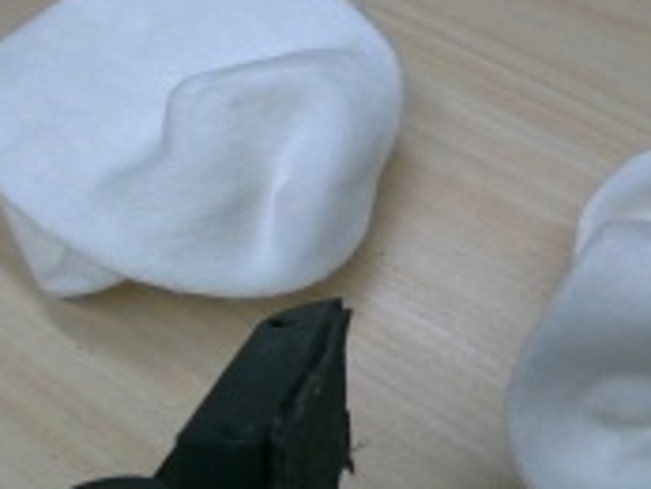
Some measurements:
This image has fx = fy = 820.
- So is the point at (291, 487) further from the camera than 30 millimeters, would you say? Reply YES or NO.
- YES
- Determine the additional camera distance of the point at (400, 370) over the point at (171, 487). Report lengths in mm.
- I'd say 81 millimeters.
- farther from camera: the point at (434, 201) than the point at (427, 426)? Reply YES or NO.
- YES
- Give an estimate of the distance between the point at (442, 426) and the point at (220, 445). Report lengths in mm.
- About 82 millimeters apart.
